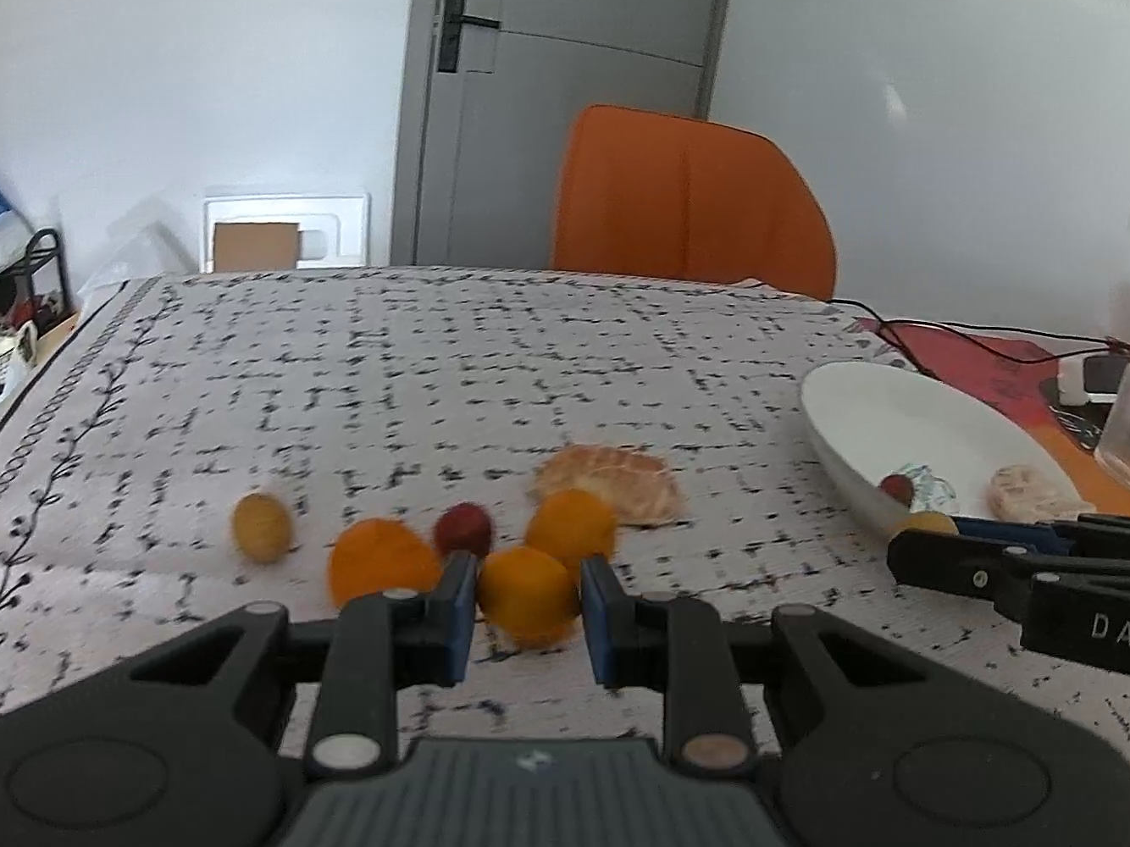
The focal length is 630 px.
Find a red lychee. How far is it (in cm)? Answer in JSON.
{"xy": [463, 527], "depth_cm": 24.2}
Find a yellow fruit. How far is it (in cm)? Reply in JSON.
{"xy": [262, 527], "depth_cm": 22.5}
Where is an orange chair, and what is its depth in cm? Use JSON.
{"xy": [688, 201], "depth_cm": 86.3}
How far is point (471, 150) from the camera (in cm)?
161.4
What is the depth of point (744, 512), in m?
0.298
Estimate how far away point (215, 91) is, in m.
1.349
